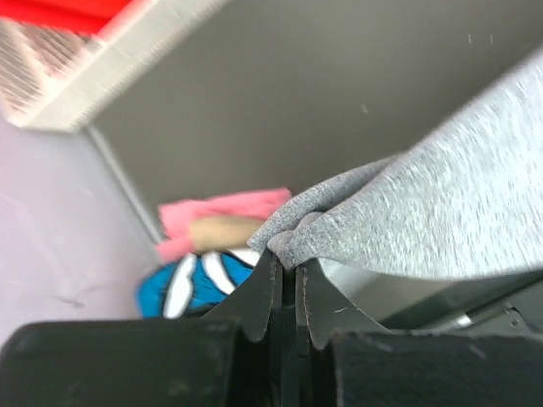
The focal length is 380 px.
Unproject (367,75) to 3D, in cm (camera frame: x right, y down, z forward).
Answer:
(11.1, -14.8, 43.2)

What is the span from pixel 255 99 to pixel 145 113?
162 millimetres

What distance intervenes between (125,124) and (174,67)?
0.354 feet

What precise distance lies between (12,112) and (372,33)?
1.479ft

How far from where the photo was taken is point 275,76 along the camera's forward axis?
465 millimetres

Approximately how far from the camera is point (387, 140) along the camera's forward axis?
43.3 centimetres

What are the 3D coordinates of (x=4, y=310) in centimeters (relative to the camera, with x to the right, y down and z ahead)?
(-26.4, 10.6, 38.2)

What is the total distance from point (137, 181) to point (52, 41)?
0.737 ft

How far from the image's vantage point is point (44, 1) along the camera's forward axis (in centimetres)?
35.8

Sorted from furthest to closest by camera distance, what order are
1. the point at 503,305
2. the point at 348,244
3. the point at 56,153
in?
the point at 56,153 → the point at 503,305 → the point at 348,244

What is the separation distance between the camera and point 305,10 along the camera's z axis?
0.445 metres

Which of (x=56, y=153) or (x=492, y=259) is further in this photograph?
(x=56, y=153)

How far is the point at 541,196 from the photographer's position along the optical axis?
5.29 inches

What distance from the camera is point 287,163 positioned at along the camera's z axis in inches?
18.63

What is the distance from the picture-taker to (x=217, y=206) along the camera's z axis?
49.9cm

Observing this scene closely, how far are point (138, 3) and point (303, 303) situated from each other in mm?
455

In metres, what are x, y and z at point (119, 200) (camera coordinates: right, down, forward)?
(-0.227, -0.004, 0.579)

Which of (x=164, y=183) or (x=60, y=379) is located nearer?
(x=60, y=379)

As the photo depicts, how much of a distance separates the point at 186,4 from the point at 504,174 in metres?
0.418

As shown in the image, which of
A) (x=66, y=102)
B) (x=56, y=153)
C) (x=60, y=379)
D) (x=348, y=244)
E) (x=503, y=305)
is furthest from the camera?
(x=56, y=153)

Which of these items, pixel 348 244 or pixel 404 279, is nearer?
pixel 348 244

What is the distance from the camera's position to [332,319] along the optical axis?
0.253ft

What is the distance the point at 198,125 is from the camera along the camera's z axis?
0.505m
